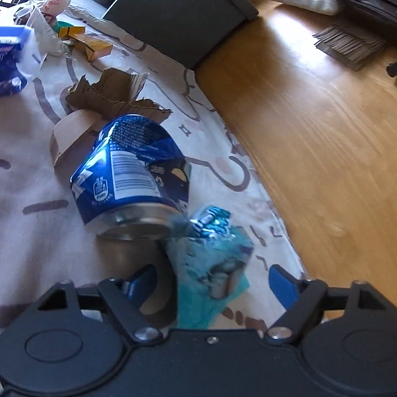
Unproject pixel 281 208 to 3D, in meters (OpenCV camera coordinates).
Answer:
(0.148, 0.018, 0.388)

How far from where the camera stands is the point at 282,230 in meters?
0.361

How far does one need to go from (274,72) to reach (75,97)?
449mm

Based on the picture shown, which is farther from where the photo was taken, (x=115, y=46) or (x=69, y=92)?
(x=115, y=46)

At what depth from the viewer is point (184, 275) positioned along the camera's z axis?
0.136 meters

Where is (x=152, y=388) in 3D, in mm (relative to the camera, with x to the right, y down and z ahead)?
(-11, 40, 36)

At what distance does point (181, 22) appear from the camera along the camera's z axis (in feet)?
1.745

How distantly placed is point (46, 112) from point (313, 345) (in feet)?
0.835

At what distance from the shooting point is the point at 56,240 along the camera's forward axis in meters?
0.122

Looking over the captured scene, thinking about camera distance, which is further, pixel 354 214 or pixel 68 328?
pixel 354 214

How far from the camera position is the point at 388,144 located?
0.267 m

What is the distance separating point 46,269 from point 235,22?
2.565 feet

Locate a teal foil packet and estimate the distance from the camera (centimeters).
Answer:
(210, 269), 13.9 centimeters

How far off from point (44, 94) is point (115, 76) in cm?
9.1

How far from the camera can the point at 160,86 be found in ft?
1.468

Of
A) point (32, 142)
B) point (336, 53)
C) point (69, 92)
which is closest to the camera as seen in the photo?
point (32, 142)

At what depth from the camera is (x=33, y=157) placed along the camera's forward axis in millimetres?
140

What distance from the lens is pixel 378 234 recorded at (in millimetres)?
260
